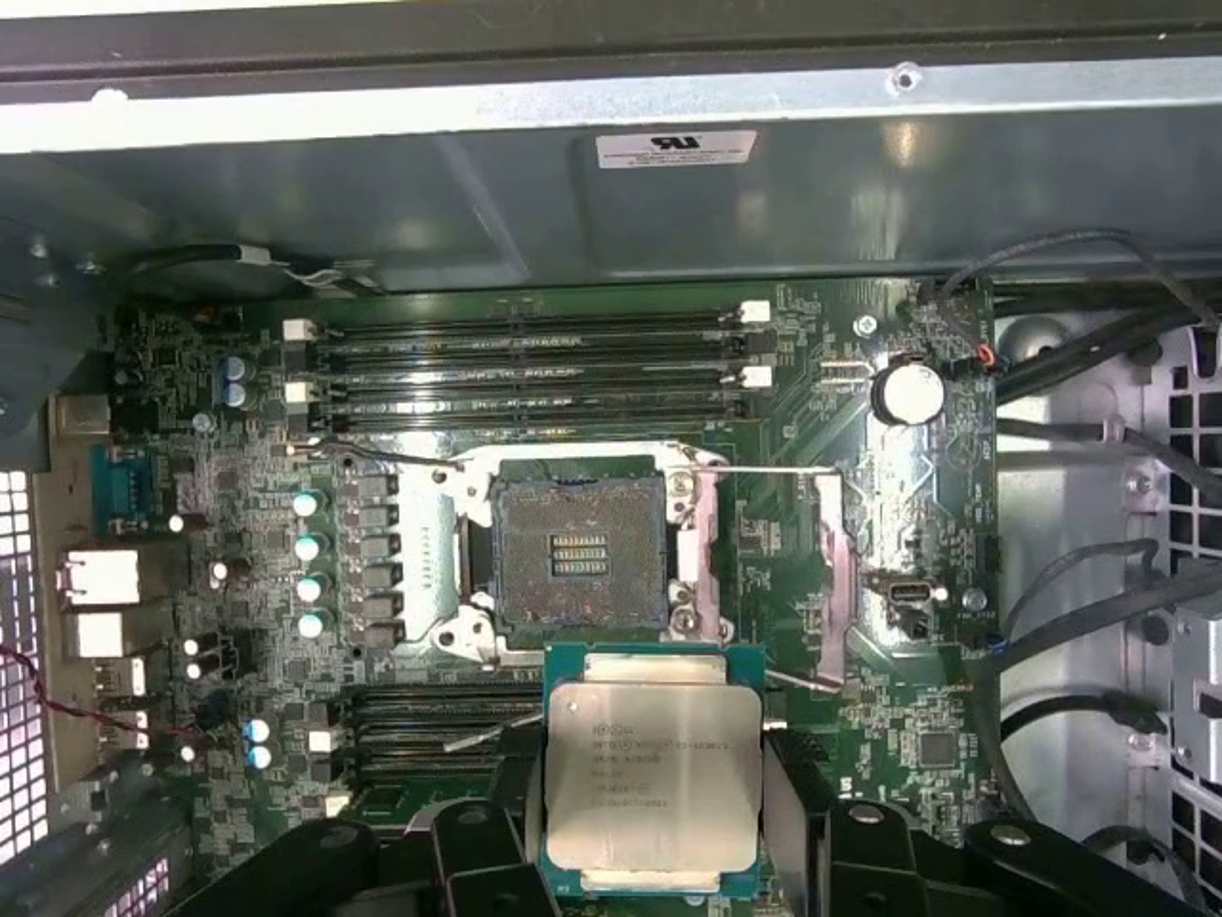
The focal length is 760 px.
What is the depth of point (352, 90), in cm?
11.0
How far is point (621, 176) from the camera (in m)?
0.16
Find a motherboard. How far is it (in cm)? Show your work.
Pixel: (422, 491)
Edge pixels: (165, 590), (995, 554)
Apparent span = sqrt((995 - 165)^2 + (590 - 554)^2) = 831 px
True span: about 28.3 cm
Depth = focal length * true span / apparent span = 760 * 28.3 / 831 = 25.9 cm
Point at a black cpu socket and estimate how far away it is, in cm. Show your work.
Pixel: (579, 549)
Edge pixels: (495, 556), (665, 551)
Apparent span = sqrt((665 - 495)^2 + (556 - 551)^2) = 170 px
True span: about 5.8 cm
Depth = focal length * true span / apparent span = 760 * 5.8 / 170 = 25.9 cm
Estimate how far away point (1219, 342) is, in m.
0.24
